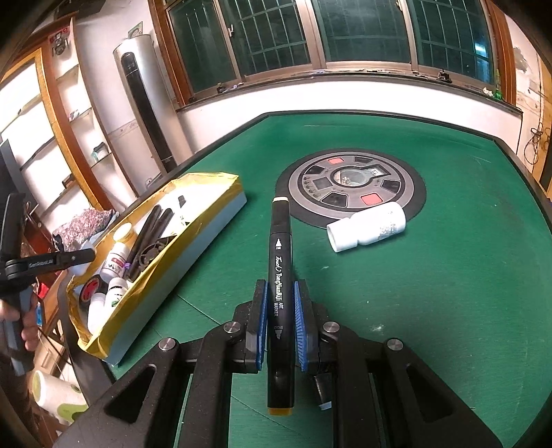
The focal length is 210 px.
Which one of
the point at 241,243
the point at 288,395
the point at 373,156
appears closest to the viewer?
the point at 288,395

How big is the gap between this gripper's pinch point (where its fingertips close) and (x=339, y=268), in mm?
85

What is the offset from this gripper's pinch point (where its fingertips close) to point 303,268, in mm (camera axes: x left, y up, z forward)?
(-24, 3, 72)

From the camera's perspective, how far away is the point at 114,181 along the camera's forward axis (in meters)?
1.48

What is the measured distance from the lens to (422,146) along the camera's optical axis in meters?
0.34

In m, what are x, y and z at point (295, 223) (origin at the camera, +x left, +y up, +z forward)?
(-0.022, 0.013, 0.251)

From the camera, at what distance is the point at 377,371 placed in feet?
0.20

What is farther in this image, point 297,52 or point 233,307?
point 297,52

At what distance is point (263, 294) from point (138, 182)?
7.125 ft

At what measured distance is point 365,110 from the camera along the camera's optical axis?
55.6cm

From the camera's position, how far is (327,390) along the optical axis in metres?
0.12

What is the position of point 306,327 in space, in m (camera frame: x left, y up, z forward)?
(-0.012, -0.038, 0.079)

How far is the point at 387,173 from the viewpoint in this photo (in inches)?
11.21

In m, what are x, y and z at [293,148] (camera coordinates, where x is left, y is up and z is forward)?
(-0.034, 0.178, 0.417)

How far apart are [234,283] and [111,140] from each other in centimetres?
209.2

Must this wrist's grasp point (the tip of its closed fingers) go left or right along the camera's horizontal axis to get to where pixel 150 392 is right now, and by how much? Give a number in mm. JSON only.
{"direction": "left", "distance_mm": 39}

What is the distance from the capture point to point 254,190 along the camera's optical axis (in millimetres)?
325

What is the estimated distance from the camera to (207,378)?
52 millimetres

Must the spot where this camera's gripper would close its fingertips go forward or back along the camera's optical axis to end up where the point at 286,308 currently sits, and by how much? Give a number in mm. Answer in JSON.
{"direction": "back", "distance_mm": 20}

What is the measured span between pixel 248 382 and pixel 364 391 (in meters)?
0.12

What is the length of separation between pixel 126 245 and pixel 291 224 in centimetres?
24.8

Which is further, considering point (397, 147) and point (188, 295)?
point (397, 147)

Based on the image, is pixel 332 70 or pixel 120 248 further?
pixel 332 70

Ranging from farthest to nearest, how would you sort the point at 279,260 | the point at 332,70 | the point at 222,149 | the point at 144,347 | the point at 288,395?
the point at 332,70
the point at 222,149
the point at 144,347
the point at 279,260
the point at 288,395

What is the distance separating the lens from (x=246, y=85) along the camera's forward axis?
4.238 feet

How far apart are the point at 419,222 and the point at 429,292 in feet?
0.30

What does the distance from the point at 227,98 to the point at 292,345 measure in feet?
5.87
